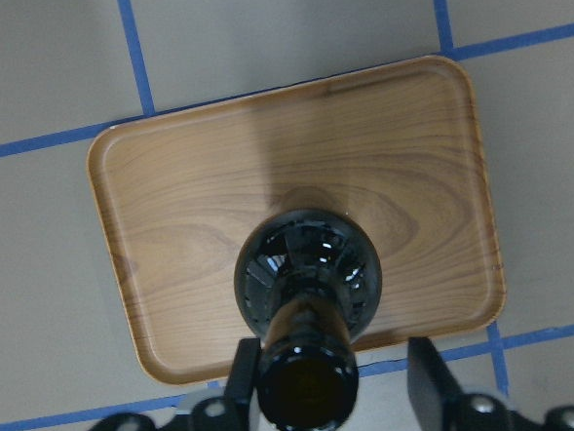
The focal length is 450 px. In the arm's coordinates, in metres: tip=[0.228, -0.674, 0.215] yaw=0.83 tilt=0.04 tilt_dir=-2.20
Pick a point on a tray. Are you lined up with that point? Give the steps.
Tray: pixel (384, 137)
Where the gripper would land: (333, 362)
Gap right in the image ≈ 0.048 m
Gap up in the image ≈ 0.084 m
Image right, in the arm's axes = (cos(yaw), sin(yaw)) = (cos(0.83), sin(0.83)) = (0.675, 0.738)
Image up, in the arm's axes = (-sin(yaw), cos(yaw)) = (-0.738, 0.675)
Move = gap right * image right + gap up * image up = 0.048 * (0.675, 0.738) + 0.084 * (-0.738, 0.675) = (-0.030, 0.092) m
Target = tip + move = (0.228, -0.674) + (-0.030, 0.092) = (0.198, -0.582) m
Length of the move = sqrt((-0.030)^2 + 0.092^2) = 0.097 m
Lined up (within 0.02 m)? 0.097 >= 0.02, so no
